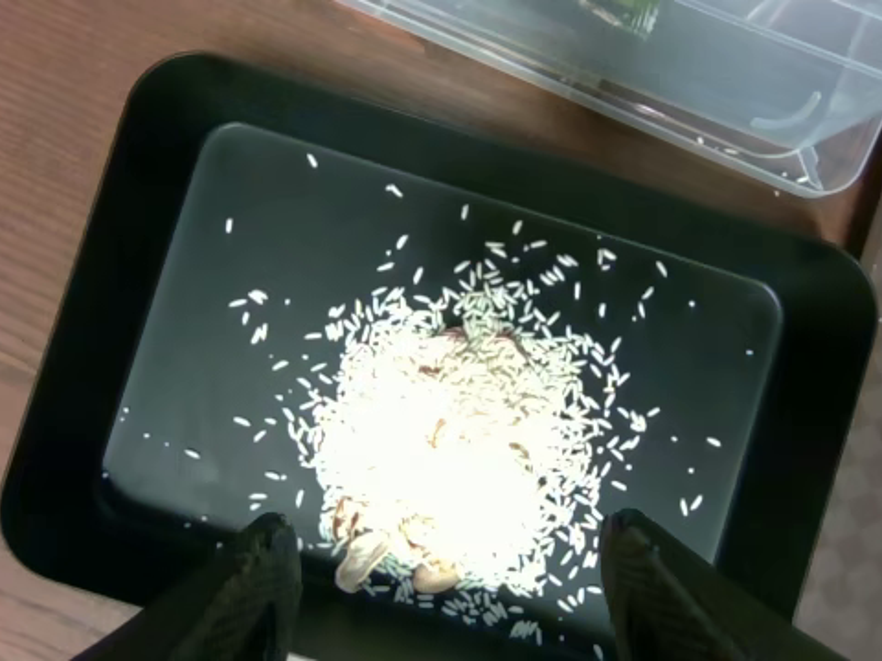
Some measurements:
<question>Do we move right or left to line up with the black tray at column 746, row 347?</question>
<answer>right</answer>
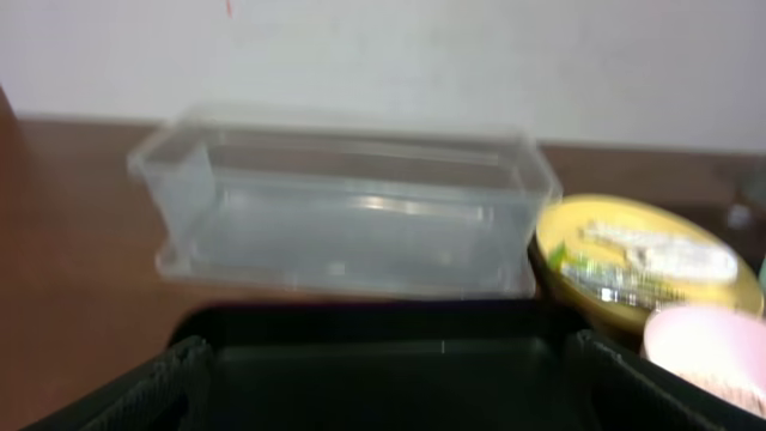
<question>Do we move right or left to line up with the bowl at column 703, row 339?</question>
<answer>right</answer>
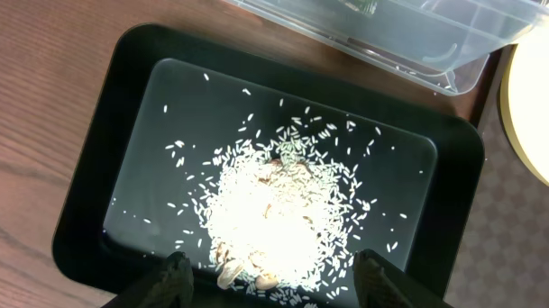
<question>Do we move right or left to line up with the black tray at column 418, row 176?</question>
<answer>right</answer>
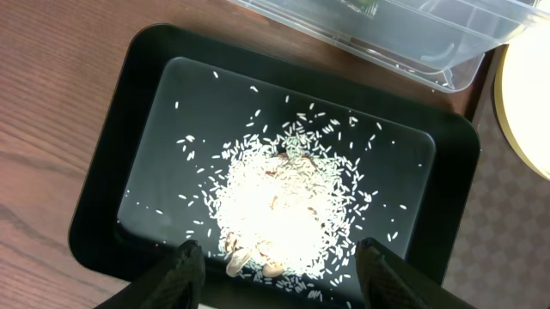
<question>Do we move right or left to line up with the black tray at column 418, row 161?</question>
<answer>right</answer>
